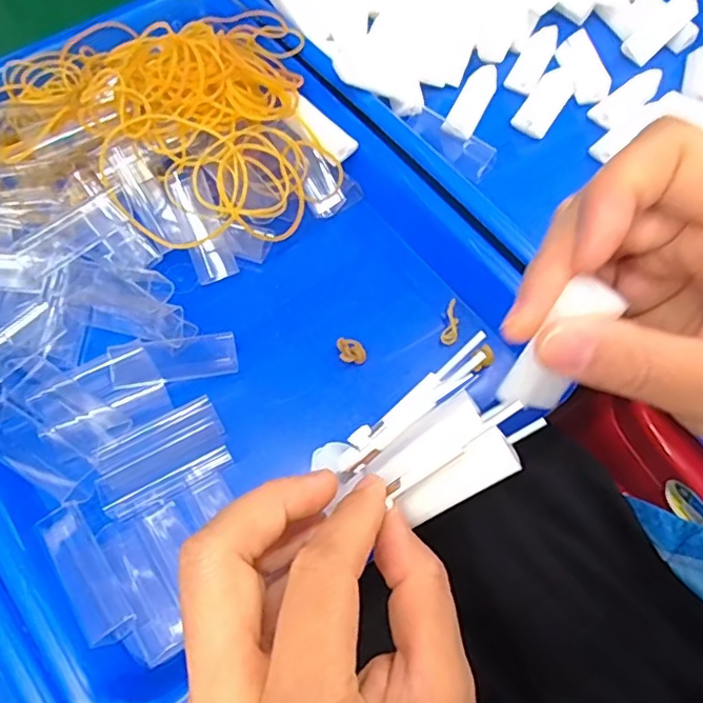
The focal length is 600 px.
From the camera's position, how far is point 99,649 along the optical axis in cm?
21.6

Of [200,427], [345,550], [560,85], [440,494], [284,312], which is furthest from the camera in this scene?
[560,85]

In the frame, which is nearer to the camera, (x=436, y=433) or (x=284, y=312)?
(x=436, y=433)

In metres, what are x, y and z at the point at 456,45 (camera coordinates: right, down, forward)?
(0.066, -0.192, 0.377)

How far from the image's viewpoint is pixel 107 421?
25.8cm

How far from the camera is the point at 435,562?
0.183 meters

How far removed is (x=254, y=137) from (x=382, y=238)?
0.083m

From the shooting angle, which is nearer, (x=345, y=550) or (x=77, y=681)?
(x=345, y=550)

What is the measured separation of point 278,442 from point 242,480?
0.90 inches

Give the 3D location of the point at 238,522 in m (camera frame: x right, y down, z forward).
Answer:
(-0.030, 0.046, 0.161)

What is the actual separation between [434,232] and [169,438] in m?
0.163

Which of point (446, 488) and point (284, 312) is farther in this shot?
point (284, 312)

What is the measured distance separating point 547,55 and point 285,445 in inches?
11.67

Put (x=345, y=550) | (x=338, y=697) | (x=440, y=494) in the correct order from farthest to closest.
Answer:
(x=440, y=494) → (x=345, y=550) → (x=338, y=697)

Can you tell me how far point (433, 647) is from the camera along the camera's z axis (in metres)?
0.166

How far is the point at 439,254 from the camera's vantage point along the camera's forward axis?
1.006 feet

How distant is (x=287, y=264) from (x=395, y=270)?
0.184 ft

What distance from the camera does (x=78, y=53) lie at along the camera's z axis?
0.342 m

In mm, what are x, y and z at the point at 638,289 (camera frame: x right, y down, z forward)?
(97, -21, 204)

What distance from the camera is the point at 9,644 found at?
212 millimetres

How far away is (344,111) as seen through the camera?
32.5 cm

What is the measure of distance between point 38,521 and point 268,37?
279 mm

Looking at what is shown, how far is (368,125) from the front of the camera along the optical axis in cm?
32.2
